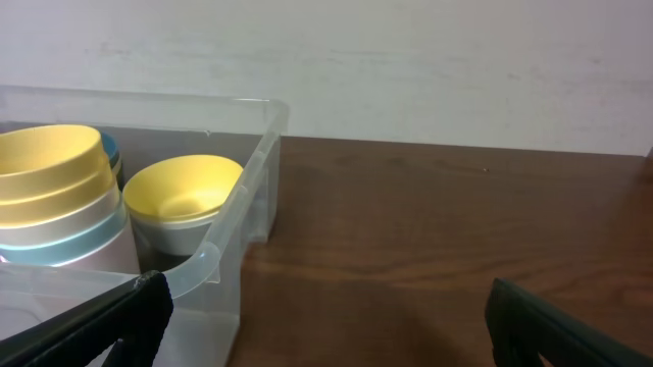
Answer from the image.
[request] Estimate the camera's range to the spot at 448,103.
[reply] Around 55.2 centimeters.
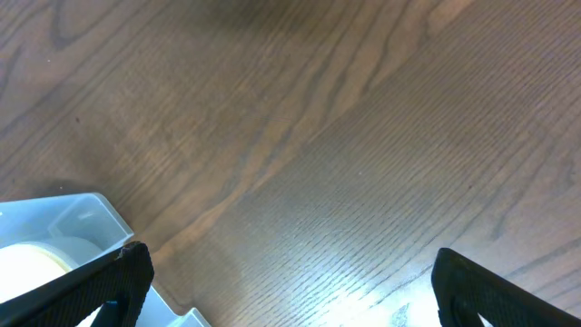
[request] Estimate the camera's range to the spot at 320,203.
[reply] Around 28.8 centimeters.
